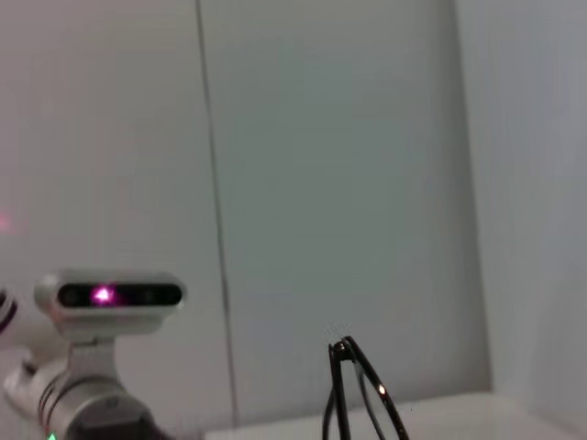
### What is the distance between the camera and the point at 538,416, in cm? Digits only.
73.3

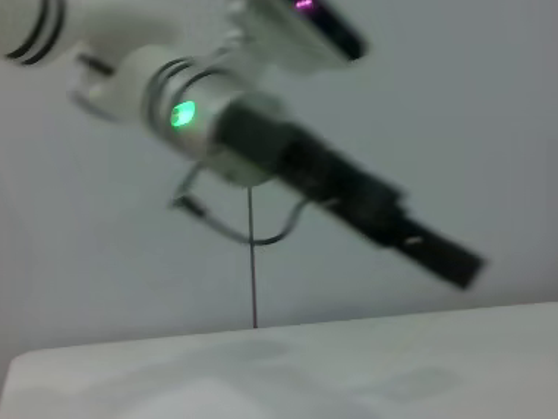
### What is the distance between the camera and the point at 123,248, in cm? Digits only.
80.9

